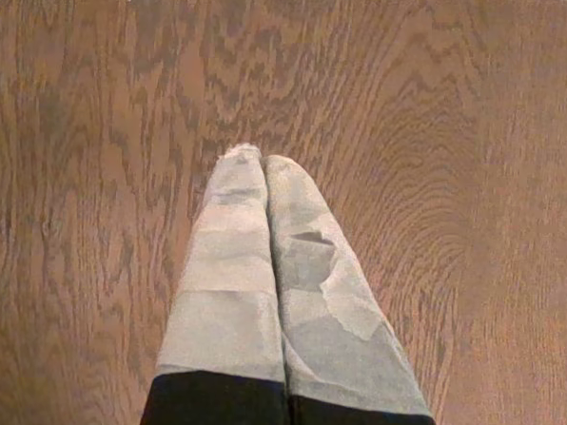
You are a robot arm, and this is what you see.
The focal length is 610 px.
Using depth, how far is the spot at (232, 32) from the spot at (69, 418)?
~41 cm

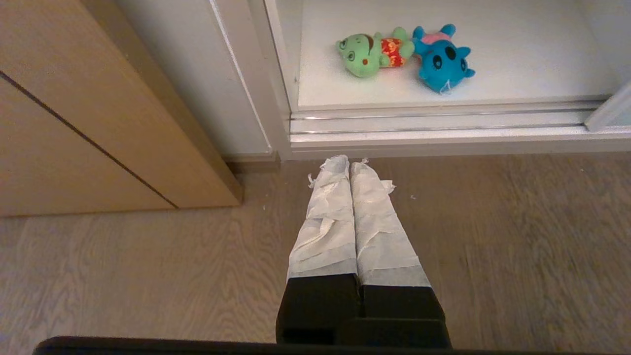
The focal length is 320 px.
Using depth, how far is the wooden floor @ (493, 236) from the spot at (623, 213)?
~31 cm

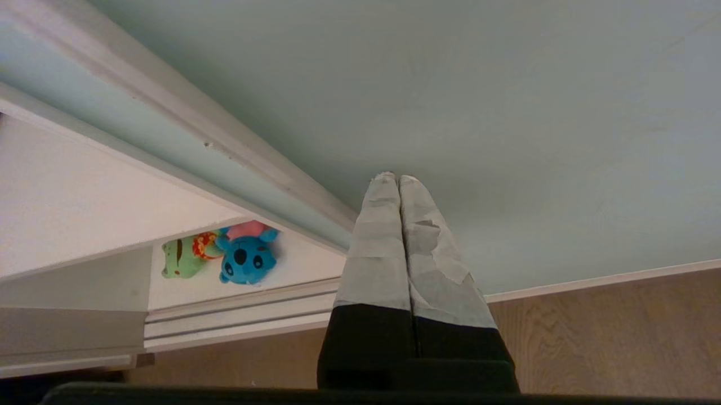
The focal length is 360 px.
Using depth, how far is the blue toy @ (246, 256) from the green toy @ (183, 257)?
~19 cm

